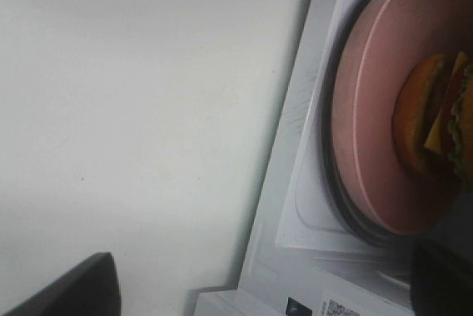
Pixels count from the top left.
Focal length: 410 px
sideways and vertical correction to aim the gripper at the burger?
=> Move 14.0 cm to the right and 0.3 cm up to align with the burger.
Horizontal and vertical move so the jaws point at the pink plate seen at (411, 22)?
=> Correction is 12.3 cm to the right and 6.1 cm up.
